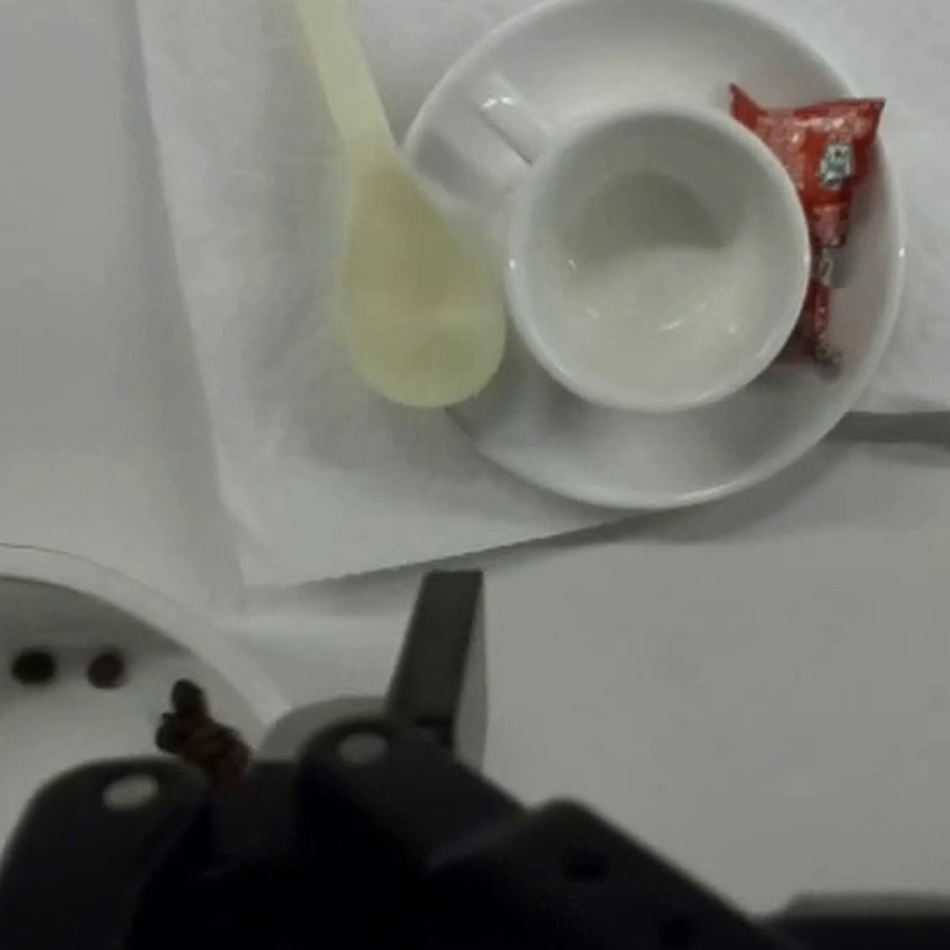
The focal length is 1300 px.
Prompt: Wider than 0.14 meters? I mean the white mug.
Response: no

Prompt: distance camera the white mug
I need it in m. Round it.
Response: 0.31 meters

